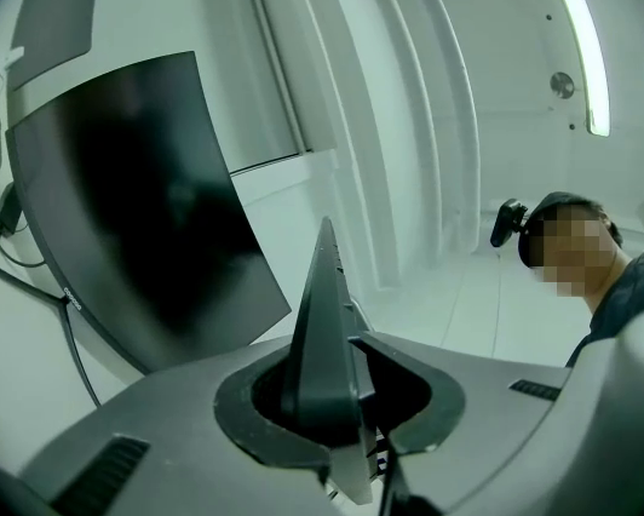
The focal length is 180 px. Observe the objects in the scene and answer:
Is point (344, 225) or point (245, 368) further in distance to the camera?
point (344, 225)

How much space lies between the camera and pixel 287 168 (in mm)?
604

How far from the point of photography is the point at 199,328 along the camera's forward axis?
1.055 feet

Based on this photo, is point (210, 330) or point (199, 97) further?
point (210, 330)

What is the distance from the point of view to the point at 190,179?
0.26 meters

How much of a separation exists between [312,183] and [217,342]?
65.5 cm

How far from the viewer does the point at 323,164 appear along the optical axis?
0.72m

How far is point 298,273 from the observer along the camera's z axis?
78.7cm

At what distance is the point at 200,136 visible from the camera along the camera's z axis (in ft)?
0.80

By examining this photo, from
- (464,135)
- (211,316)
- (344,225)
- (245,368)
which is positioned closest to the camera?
(245,368)

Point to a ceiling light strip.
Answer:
(582, 51)

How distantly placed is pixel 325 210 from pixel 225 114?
0.59 m

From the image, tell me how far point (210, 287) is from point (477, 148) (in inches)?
41.17

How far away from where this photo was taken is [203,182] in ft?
0.91

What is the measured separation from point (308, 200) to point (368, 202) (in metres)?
0.38

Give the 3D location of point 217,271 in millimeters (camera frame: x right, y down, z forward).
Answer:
(-206, 29, 338)

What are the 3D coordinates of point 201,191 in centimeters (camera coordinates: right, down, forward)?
(-21.3, -11.2, 27.9)

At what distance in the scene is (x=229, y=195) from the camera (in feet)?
1.05
